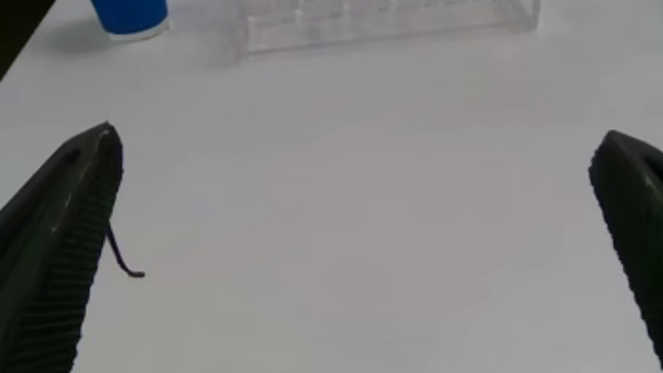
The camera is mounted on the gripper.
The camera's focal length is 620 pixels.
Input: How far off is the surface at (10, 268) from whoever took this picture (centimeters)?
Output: 7.9 centimeters
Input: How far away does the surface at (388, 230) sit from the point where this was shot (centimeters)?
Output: 33.8 centimeters
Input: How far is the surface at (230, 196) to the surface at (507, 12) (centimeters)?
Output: 26.9 centimeters
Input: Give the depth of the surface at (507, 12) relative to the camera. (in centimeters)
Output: 48.4 centimeters
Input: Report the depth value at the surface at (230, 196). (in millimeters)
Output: 368 millimeters
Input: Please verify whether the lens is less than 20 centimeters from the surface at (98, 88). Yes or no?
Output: No
